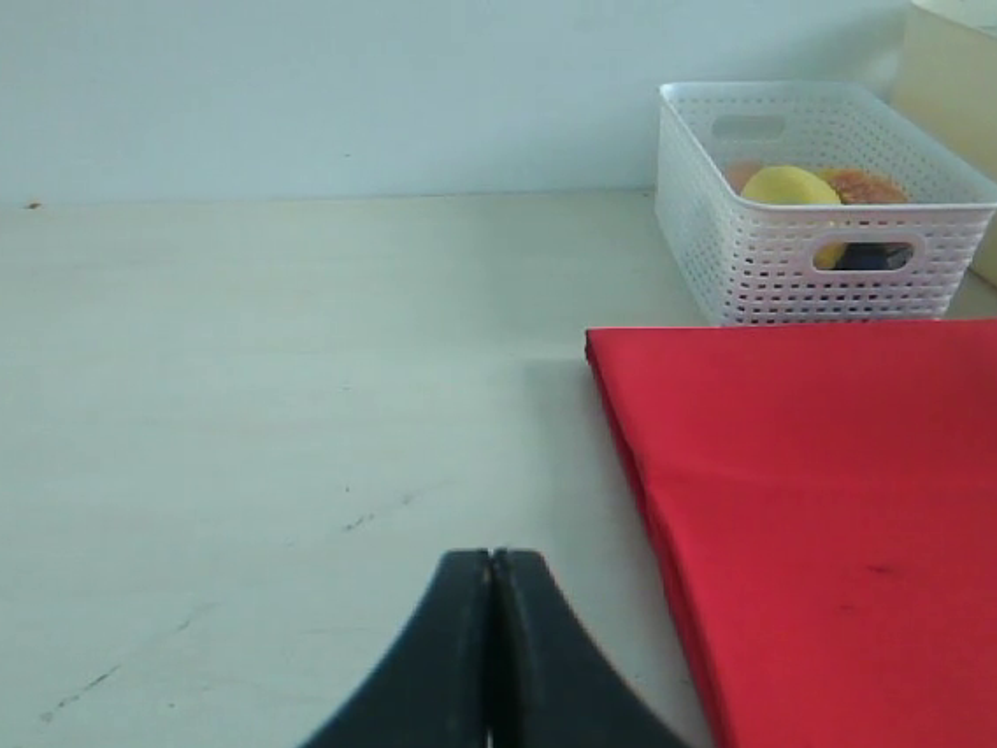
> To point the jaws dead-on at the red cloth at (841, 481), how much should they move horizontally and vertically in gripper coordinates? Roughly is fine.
Right: 15 centimeters / down: 10 centimeters
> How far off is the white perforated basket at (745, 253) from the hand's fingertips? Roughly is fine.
About 38 centimeters
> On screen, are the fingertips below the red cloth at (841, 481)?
Yes
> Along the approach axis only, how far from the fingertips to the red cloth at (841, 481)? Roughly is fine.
About 24 centimeters
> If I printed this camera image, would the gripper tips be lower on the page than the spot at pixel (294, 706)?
No
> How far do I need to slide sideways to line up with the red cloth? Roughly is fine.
Right: 15 centimeters
